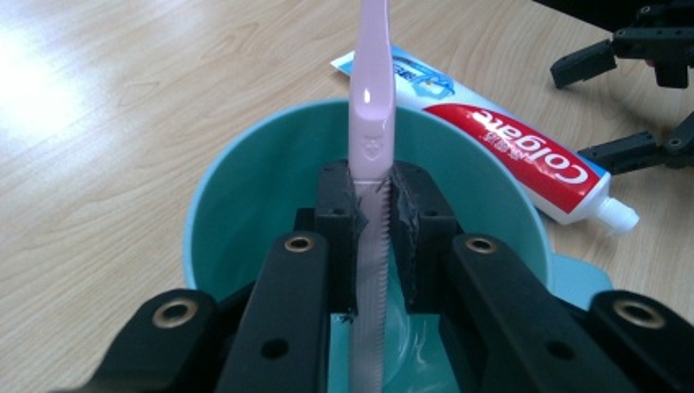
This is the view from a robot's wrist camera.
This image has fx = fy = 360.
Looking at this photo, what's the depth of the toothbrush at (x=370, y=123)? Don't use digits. Nine centimetres
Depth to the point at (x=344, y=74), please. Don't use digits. Twenty-seven centimetres
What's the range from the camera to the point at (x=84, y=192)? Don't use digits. Nineteen centimetres
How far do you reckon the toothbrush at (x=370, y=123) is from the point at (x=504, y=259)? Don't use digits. Five centimetres
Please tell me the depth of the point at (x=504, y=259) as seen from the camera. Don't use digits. Seven centimetres
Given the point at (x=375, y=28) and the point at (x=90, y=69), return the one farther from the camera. The point at (x=90, y=69)
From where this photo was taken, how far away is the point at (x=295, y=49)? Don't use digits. Twenty-eight centimetres
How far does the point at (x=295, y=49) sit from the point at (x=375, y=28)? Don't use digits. Twenty-one centimetres
